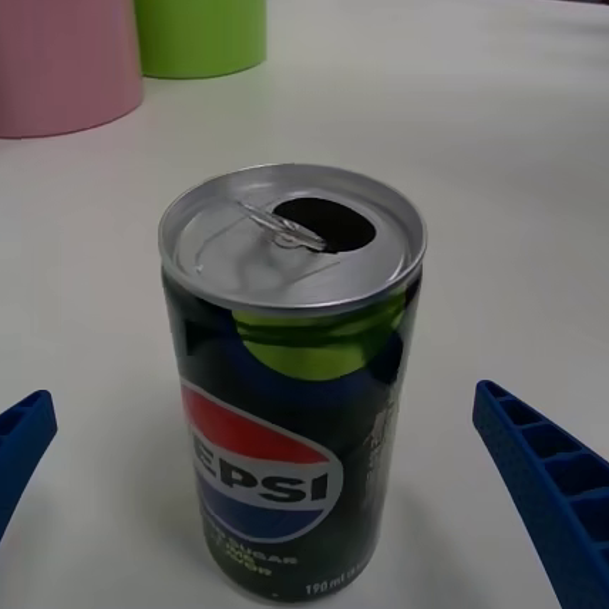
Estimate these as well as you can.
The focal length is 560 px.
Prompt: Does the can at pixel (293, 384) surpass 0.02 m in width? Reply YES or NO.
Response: YES

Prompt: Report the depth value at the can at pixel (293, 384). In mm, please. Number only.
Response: 99

